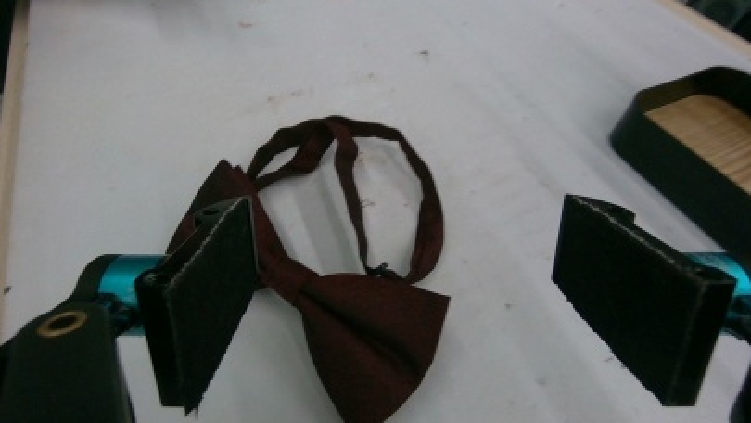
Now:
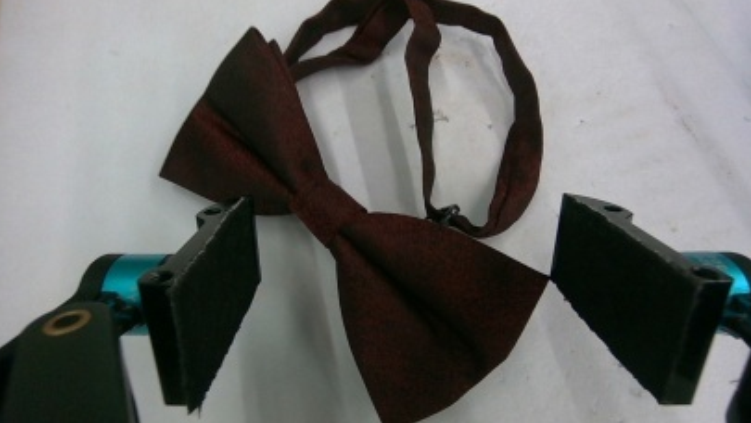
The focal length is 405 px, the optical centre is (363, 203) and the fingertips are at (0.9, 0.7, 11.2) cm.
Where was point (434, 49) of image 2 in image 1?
[355, 156]
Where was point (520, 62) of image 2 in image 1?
[417, 157]
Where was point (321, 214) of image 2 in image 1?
[286, 280]
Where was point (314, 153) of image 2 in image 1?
[276, 240]
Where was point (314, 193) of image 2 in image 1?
[279, 267]
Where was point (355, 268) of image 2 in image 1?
[315, 315]
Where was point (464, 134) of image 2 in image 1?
[387, 213]
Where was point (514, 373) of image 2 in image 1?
[449, 383]
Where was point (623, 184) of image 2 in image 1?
[508, 231]
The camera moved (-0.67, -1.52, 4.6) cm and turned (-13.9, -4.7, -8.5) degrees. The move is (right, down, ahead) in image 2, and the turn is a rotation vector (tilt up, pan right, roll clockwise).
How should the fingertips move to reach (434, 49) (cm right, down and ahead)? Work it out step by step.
In image 1: (355, 156)
Lens distortion: small
Without the rotation = (355, 156) rotated by (13.9, 4.7, 8.5) degrees = (404, 53)
Parallax in x = 404 - 434 = -30 px
Pixels from centre = 404 - 363 = 41 px
Depth = (focal length · move right - pixels from centre · move ahead) / parallax = (405 · (-0.67) - 41 · 4.6) / (-30) = (-271.35 - 188.6) / (-30) = -459.95 / (-30) = 15.3 cm
Right of the camera = (x - centre x) · depth / focal length = (434 - 363) · 15.3 / 405 = 2.7 cm
Down from the camera = (y - centre y) · depth / focal length = (49 - 203) · 15.3 / 405 = -5.8 cm
Offset = (right, down, depth) - fingertips = (2.7, -5.8, 15.3) - (0.9, 0.7, 11.2) = (1.8, -6.5, 4.1) cm
Between the fingers? no
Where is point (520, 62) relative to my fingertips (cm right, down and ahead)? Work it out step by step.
In image 1: (417, 157)
Lens distortion: small
Without the rotation = (417, 157) rotated by (13.9, 4.7, 8.5) degrees = (470, 63)
Parallax in x = 470 - 520 = -50 px
Pixels from centre = 470 - 363 = 107 px
Depth = (focal length · move right - pixels from centre · move ahead) / parallax = (405 · (-0.67) - 107 · 4.6) / (-50) = (-271.35 - 492.2) / (-50) = -763.55 / (-50) = 15.3 cm
Right of the camera = (x - centre x) · depth / focal length = (520 - 363) · 15.3 / 405 = 5.9 cm
Down from the camera = (y - centre y) · depth / focal length = (62 - 203) · 15.3 / 405 = -5.3 cm
Offset = (right, down, depth) - fingertips = (5.9, -5.3, 15.3) - (0.9, 0.7, 11.2) = (5.0, -6.0, 4.1) cm
Between the fingers? no
